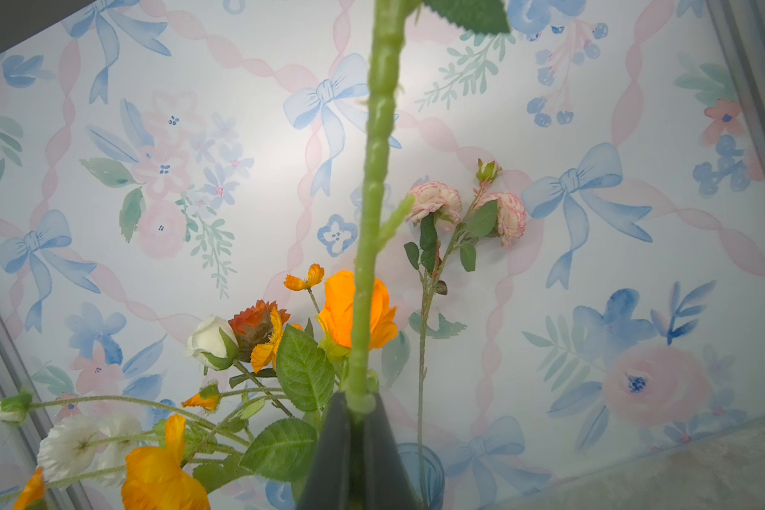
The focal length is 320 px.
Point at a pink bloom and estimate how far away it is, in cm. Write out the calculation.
Pixel: (655, 382)
Opposite edges: (656, 345), (656, 424)
Apparent size = 424 - 345 = 79 px
Real size: about 11.4 cm
Distance = focal length * real size / apparent size = 320 * 11.4 / 79 = 46.2 cm
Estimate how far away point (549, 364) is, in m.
0.490
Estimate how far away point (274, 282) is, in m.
0.522
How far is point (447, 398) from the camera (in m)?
0.509
